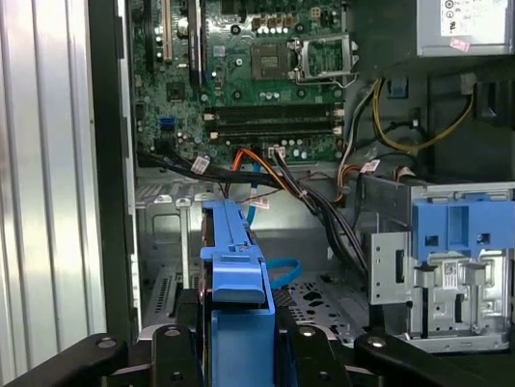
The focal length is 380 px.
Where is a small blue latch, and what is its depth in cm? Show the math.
Location: (471, 225)
Endpoints: (462, 200), (466, 256)
Apparent span = √((466 - 462)² + (256 - 200)²) = 56 px
True span ≈ 4.7 cm
Distance = focal length · true span / apparent span = 380 · 4.7 / 56 = 31.9 cm
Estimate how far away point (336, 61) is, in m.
0.44
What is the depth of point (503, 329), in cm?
32.2
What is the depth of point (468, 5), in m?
0.30
